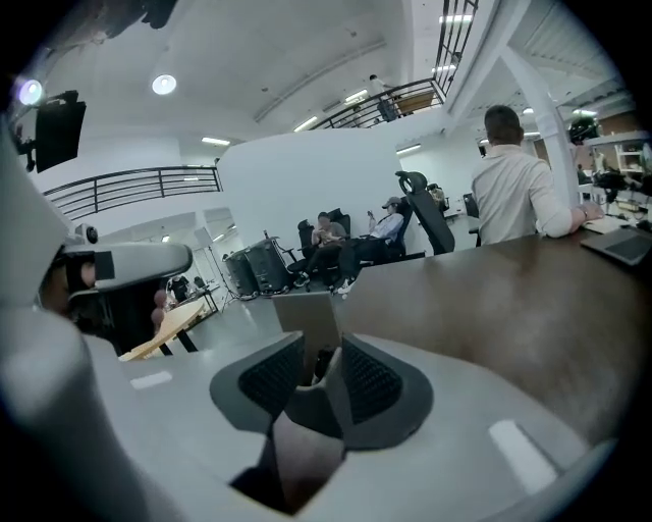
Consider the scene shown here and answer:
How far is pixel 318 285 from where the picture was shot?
8.721 ft

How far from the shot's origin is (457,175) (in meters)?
3.372

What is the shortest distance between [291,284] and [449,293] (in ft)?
9.568

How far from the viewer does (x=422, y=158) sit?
11.987ft

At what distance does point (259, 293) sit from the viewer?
3.288 meters

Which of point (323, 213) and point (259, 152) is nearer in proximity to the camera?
point (323, 213)

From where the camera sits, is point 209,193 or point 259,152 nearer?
point 259,152

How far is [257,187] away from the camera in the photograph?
313.3 cm

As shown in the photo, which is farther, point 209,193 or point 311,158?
point 209,193

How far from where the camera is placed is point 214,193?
3.523 meters

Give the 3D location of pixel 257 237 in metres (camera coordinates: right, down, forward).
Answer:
(-1.594, -0.492, 3.477)

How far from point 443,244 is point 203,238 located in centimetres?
377.7

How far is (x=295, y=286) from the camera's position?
3.029 meters

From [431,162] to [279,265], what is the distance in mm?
5009

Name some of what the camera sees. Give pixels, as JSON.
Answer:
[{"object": "pen", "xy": [323, 361]}]

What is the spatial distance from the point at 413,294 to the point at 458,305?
0.119m

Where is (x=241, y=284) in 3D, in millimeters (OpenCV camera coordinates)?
(-1894, 625, 3277)

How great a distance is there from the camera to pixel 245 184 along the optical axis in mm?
3262
